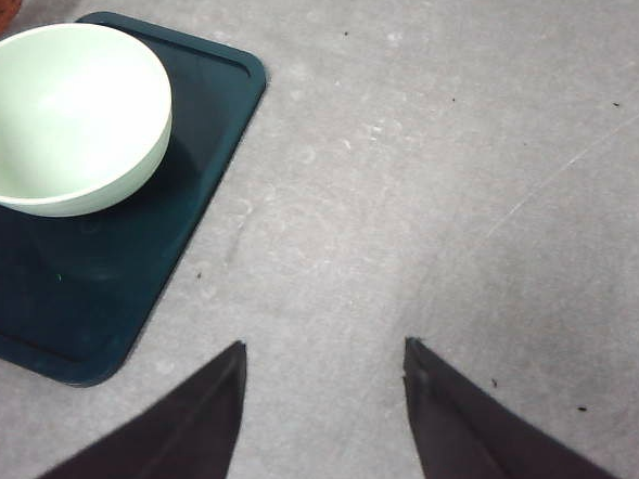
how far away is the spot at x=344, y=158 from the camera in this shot It's about 36.2 cm away.
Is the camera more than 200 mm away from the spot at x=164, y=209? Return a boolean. true
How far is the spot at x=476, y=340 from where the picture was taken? About 30.9 cm from the camera.
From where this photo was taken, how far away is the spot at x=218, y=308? Close to 31.1 cm.
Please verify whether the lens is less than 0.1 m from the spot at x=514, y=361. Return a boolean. false
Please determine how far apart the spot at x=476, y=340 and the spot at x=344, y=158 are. About 15.7 cm apart.
